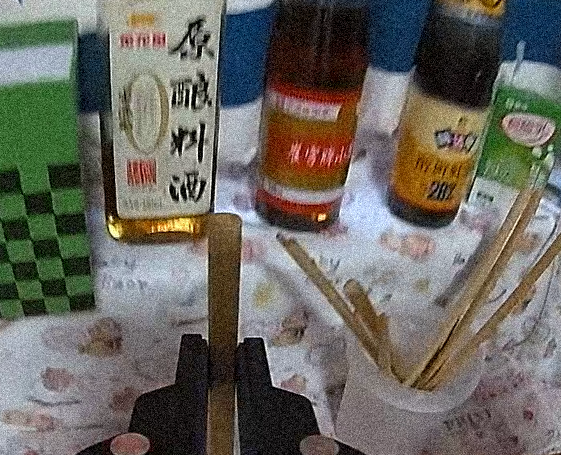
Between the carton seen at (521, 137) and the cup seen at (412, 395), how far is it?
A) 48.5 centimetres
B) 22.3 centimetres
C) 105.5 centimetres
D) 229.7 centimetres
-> B) 22.3 centimetres
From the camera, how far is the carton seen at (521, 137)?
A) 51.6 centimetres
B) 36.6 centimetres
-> B) 36.6 centimetres
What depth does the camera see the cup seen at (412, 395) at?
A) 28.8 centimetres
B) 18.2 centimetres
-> A) 28.8 centimetres
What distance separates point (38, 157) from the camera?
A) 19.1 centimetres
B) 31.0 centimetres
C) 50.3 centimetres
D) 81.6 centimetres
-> A) 19.1 centimetres
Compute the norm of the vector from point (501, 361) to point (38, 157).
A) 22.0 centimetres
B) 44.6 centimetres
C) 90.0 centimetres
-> B) 44.6 centimetres
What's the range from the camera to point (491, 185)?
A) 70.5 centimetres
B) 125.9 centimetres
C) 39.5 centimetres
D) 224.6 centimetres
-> C) 39.5 centimetres
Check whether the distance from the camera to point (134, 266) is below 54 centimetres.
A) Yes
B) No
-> A) Yes
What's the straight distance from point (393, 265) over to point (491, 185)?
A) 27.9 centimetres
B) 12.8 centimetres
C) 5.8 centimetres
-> B) 12.8 centimetres
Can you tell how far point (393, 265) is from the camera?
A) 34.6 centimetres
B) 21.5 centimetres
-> A) 34.6 centimetres
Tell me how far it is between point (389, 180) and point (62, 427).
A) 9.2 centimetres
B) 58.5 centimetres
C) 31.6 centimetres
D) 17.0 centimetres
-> C) 31.6 centimetres
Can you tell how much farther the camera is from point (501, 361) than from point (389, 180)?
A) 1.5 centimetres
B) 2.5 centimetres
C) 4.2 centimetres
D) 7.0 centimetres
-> D) 7.0 centimetres
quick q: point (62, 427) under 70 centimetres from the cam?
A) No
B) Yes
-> B) Yes
